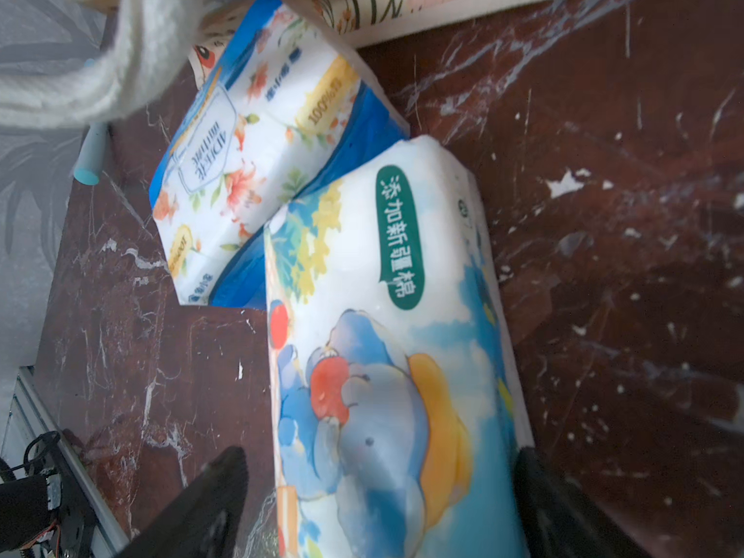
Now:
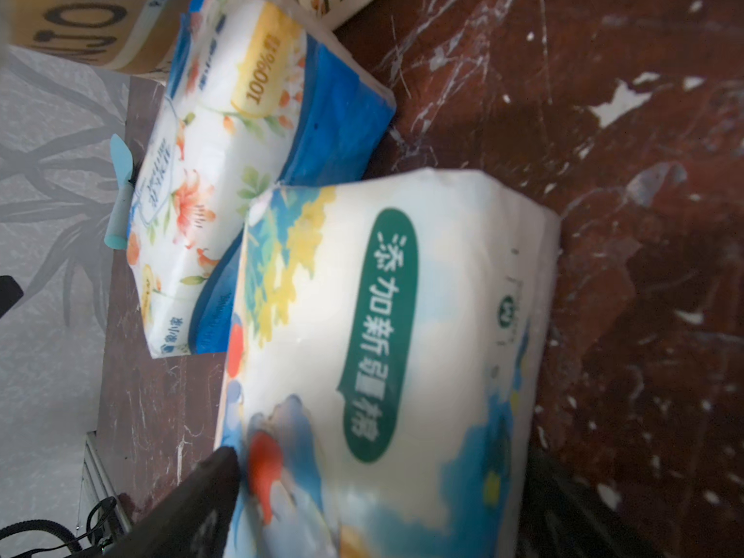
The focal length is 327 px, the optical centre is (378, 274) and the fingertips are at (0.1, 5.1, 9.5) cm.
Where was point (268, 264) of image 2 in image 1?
[299, 245]
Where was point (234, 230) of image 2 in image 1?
[270, 212]
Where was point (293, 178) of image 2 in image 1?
[323, 179]
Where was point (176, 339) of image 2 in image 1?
[203, 291]
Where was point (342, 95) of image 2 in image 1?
[374, 126]
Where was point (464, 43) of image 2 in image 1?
[470, 103]
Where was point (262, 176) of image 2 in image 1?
[302, 175]
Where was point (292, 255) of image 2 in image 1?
[320, 227]
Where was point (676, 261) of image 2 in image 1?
[578, 295]
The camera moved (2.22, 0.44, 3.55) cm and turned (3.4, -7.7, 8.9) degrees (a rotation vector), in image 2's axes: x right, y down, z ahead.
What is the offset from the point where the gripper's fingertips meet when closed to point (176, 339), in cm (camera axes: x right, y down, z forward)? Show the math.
Match in image 1: (203, 291)
Lens distortion: small
Without the rotation = (203, 291) rotated by (-3.4, 7.7, -8.9) degrees = (261, 331)
Disparity in x = 261 - 176 = 85 px
Pixels from centre = 261 - 378 = -117 px
Depth = (focal length * move right - pixels from centre * move ahead) / disparity = (327 * 2.22 - (-117) * 3.55) / 85 = (725.94 - (-415.35)) / 85 = 1141.29 / 85 = 13.4 cm
Right of the camera: about -8.3 cm
Down from the camera: about 2.5 cm
Offset = (right, down, depth) - fingertips = (-8.3, 2.5, 13.4) - (0.1, 5.1, 9.5) = (-8.4, -2.6, 3.9) cm
Between the fingers? no
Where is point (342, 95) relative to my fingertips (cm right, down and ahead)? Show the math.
Match in image 1: (374, 126)
Lens distortion: small
Without the rotation = (374, 126) rotated by (-3.4, 7.7, -8.9) degrees = (397, 147)
Disparity in x = 397 - 342 = 55 px
Pixels from centre = 397 - 378 = 19 px
Depth = (focal length * move right - pixels from centre * move ahead) / disparity = (327 * 2.22 - 19 * 3.55) / 55 = (725.94 - 67.45) / 55 = 658.49 / 55 = 12.0 cm
Right of the camera: about -1.3 cm
Down from the camera: about -6.1 cm
Offset = (right, down, depth) - fingertips = (-1.3, -6.1, 12.0) - (0.1, 5.1, 9.5) = (-1.4, -11.2, 2.5) cm
Between the fingers? no
